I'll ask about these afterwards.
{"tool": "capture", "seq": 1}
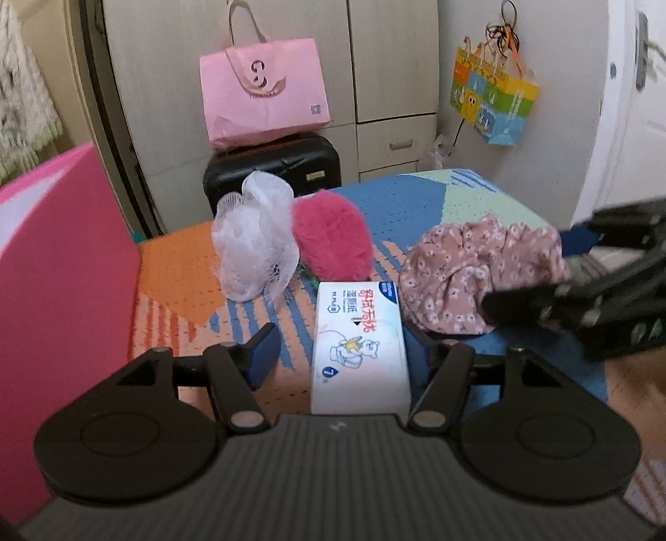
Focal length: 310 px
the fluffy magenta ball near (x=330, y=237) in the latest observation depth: 16.7cm
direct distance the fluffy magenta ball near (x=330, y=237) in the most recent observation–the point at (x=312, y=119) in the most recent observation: 64.8cm
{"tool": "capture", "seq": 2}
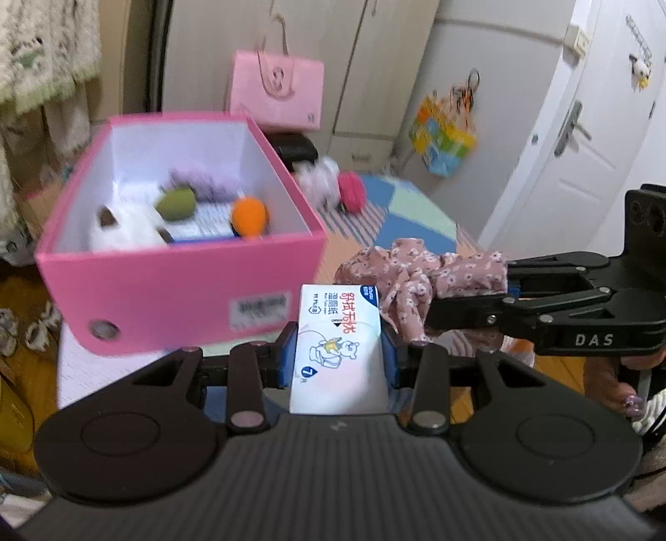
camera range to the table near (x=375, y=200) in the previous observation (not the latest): 27.2cm
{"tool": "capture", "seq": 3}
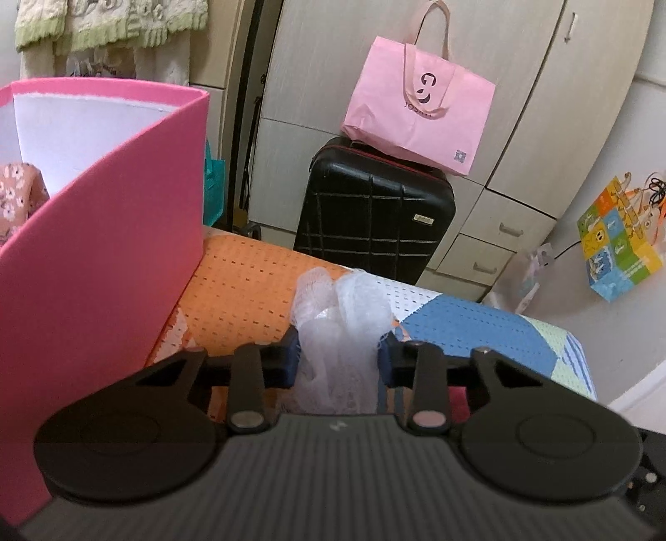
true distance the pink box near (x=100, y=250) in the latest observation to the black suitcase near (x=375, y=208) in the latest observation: 63.3cm
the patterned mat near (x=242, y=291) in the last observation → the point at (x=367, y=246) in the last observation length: 58.0cm
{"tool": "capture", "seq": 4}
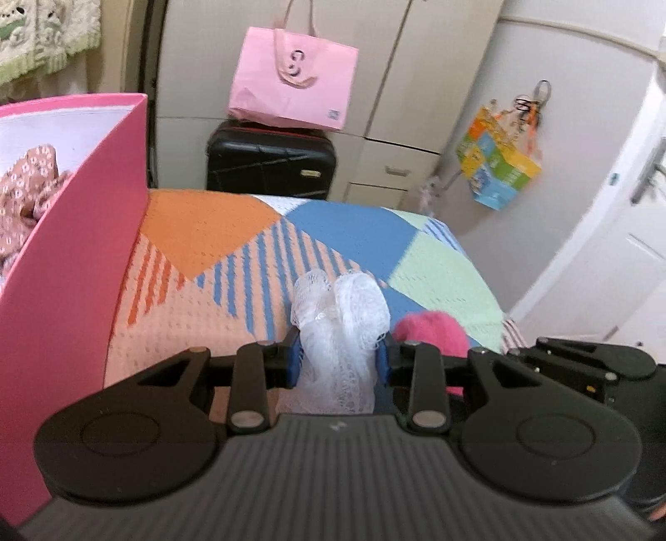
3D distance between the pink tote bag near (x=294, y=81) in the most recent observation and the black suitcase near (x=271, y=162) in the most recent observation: 22.5cm
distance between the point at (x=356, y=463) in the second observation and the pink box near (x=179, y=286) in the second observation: 17.1cm
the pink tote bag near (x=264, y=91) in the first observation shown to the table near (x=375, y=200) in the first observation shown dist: 57.7cm
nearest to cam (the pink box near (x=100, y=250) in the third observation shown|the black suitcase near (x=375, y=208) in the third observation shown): The pink box
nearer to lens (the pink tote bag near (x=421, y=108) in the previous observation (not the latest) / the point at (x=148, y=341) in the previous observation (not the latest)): The point at (x=148, y=341) in the previous observation (not the latest)
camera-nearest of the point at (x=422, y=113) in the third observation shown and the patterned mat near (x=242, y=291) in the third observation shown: The patterned mat near (x=242, y=291) in the third observation shown
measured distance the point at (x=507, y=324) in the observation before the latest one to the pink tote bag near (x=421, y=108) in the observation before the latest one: 55.3cm
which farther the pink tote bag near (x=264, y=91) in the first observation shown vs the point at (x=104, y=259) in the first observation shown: The pink tote bag near (x=264, y=91) in the first observation shown
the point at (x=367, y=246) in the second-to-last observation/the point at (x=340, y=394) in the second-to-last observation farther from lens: The point at (x=367, y=246) in the second-to-last observation
